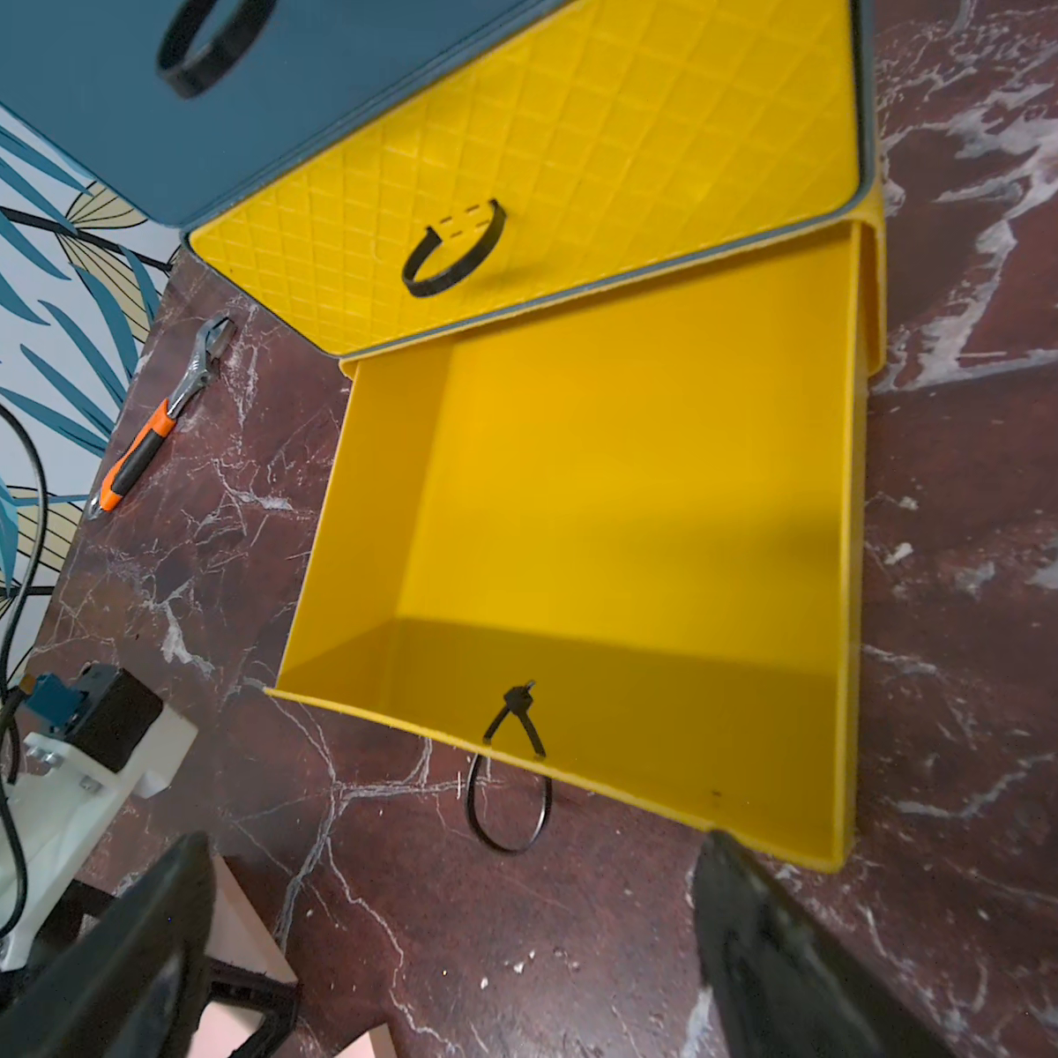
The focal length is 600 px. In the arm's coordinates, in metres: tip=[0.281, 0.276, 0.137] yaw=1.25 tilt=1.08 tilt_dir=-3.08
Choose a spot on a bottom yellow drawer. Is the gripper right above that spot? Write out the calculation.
Bottom yellow drawer: at (596, 509)
Spot straight below the gripper: (683, 864)
Error right in the picture ≈ -0.011 m
Error up in the picture ≈ 0.119 m
Picture right, in the arm's axes = (cos(yaw), sin(yaw)) = (cos(1.25), sin(1.25)) = (0.315, 0.949)
Picture up, in the arm's axes = (-sin(yaw), cos(yaw)) = (-0.949, 0.315)
Move = error right × picture right + error up × picture up = -0.011 × (0.315, 0.949) + 0.119 × (-0.949, 0.315) = (-0.116, 0.027) m
Target = tip + move = (0.281, 0.276) + (-0.116, 0.027) = (0.165, 0.303) m
Distance to move = √((-0.116)² + 0.027²) = 0.119 m
Lined up (within 0.02 m)? 0.119 ≥ 0.02, so no
